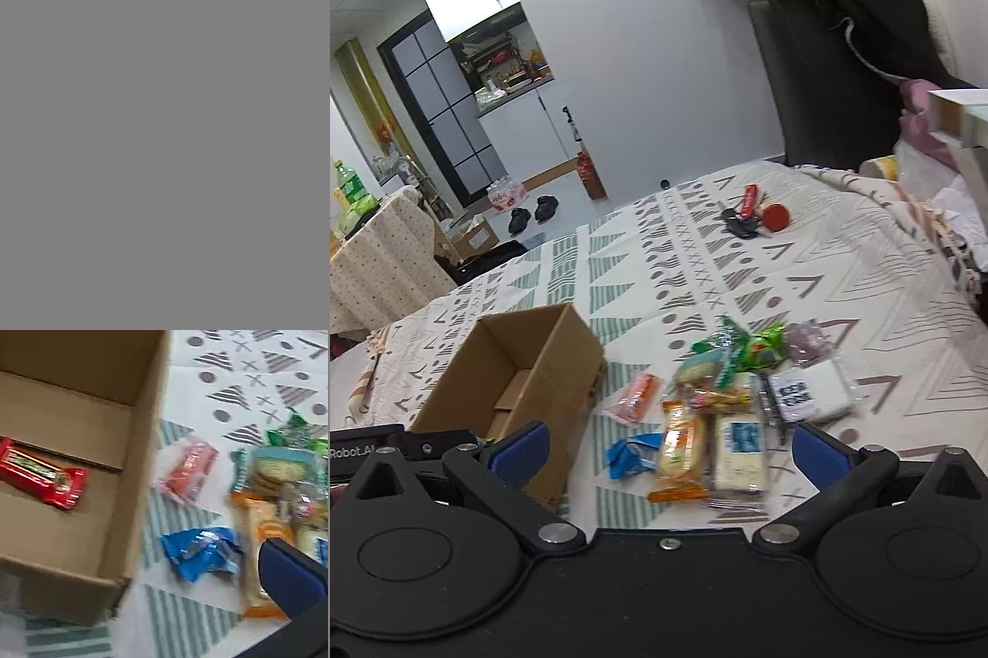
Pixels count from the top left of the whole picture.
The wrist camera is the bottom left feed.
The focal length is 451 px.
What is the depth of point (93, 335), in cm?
33.5
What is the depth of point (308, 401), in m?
0.448
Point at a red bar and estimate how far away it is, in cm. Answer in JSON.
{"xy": [34, 473], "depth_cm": 31.1}
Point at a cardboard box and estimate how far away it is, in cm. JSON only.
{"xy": [22, 416], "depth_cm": 35.3}
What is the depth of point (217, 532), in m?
0.328
